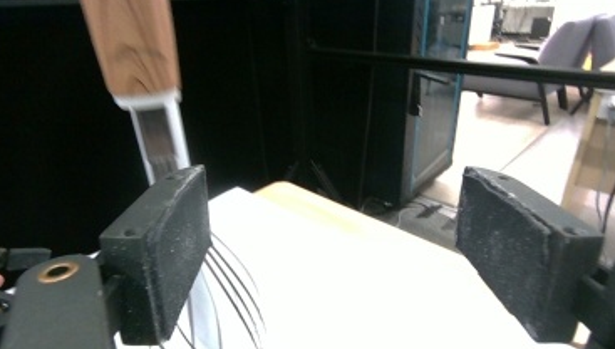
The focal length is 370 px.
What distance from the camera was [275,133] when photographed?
158.5cm

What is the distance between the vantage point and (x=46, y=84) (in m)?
1.006

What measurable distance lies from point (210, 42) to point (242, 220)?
83.8 centimetres

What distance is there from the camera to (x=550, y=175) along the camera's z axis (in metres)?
2.061

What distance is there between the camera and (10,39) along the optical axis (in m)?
0.926

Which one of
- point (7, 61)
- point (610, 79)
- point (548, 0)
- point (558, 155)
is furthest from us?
point (548, 0)

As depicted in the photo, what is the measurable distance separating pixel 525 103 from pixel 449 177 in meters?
1.871

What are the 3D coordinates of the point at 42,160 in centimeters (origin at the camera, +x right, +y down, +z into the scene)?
(-76.0, -4.1, 104.9)

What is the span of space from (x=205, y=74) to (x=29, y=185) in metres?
0.614

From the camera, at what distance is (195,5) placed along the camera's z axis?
1.152m

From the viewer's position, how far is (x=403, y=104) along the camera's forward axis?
150.3cm

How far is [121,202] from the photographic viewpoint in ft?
4.128

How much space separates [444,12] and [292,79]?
70.9 centimetres

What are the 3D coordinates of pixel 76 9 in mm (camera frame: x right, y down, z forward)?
(-637, -455, 1008)

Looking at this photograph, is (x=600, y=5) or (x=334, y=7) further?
(x=600, y=5)

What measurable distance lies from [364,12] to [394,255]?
3.545ft

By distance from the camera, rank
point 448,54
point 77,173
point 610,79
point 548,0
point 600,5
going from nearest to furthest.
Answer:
point 610,79 → point 77,173 → point 448,54 → point 600,5 → point 548,0

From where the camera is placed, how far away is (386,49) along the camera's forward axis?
4.719ft

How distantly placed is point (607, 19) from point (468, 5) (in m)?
1.472

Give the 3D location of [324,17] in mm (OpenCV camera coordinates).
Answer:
(65, -610, 1418)

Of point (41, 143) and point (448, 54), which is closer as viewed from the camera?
point (41, 143)

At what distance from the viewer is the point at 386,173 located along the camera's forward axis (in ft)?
5.561

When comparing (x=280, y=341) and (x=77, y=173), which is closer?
(x=280, y=341)
